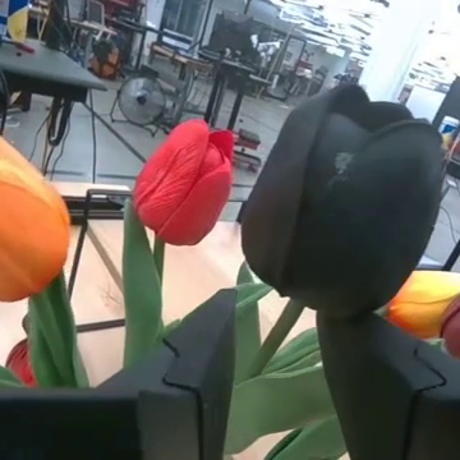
In the real world, how wide is the red tulip near 183,179? A rough figure will do. Answer in a sentence.
My estimate is 0.03 meters.
Which is closest to the camera between the red tulip near 183,179 and the orange tulip near 431,289? Answer in a sentence.
The red tulip is nearer.
